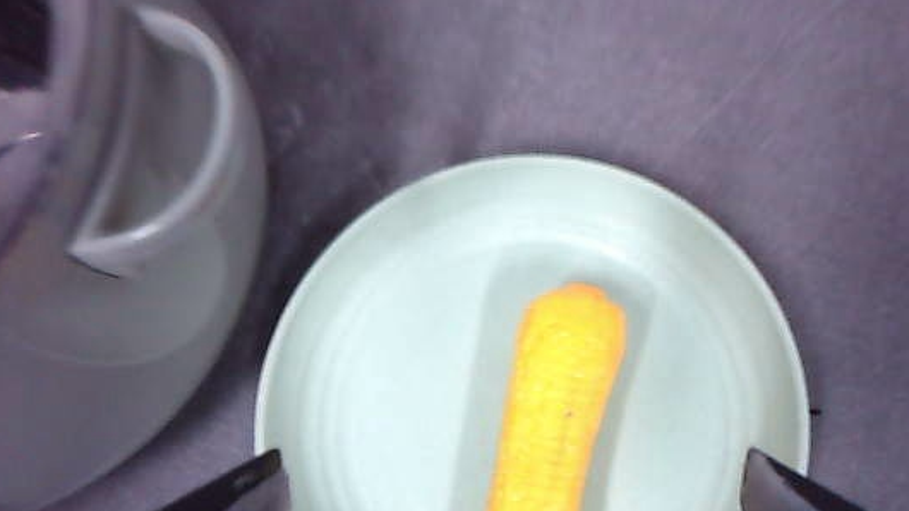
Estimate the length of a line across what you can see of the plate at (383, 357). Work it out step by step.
Actual size: about 20.2 cm
Opposite edges: (256, 429), (808, 429)
Apparent size = 808 - 256 = 552 px
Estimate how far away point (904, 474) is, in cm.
29.2
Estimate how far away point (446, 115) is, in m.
0.34
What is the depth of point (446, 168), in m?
0.31
